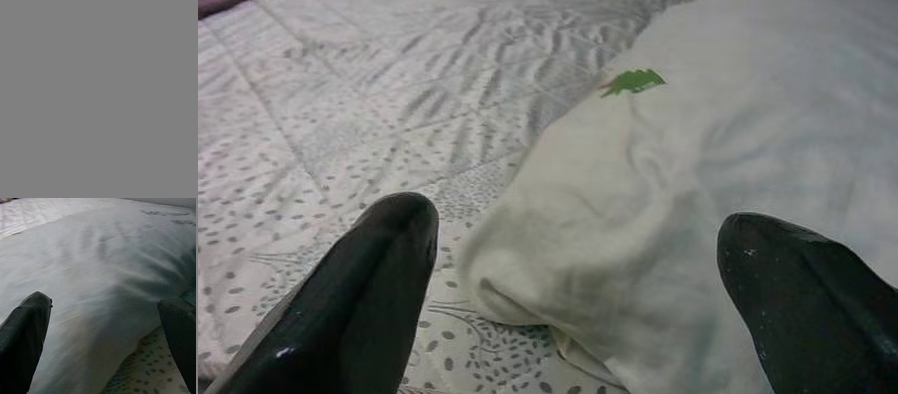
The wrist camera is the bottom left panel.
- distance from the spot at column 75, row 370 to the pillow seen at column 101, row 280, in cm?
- 9.9 cm.
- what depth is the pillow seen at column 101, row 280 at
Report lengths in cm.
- 19.2 cm.
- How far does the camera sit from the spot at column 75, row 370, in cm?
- 14.1 cm.
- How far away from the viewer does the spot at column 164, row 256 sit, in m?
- 0.272 m.
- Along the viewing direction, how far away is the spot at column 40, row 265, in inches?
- 8.0 in.
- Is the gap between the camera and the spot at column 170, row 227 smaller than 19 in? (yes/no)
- Yes.
